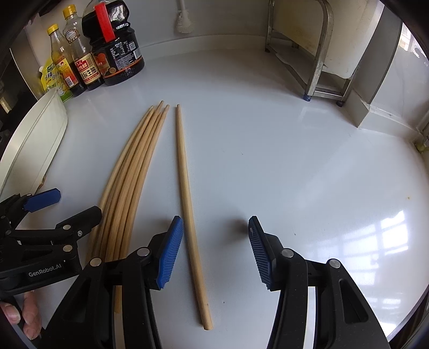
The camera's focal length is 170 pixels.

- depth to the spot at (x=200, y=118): 17.9 cm
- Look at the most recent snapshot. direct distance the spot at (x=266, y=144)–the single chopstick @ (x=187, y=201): 9.5 cm
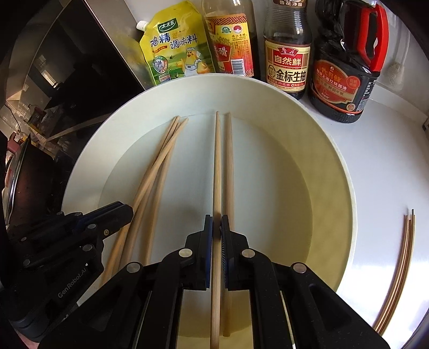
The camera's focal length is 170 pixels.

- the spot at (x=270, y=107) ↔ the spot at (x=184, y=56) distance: 18.8 cm
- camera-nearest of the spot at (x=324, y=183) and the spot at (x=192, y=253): The spot at (x=192, y=253)
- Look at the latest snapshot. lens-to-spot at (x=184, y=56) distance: 21.3 cm
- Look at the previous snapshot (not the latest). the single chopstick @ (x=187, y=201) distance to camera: 13.4 cm
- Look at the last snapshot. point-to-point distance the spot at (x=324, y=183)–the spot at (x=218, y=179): 9.6 cm
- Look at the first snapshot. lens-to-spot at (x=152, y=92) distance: 21.6 cm
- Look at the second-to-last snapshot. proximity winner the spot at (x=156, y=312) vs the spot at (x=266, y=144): The spot at (x=156, y=312)
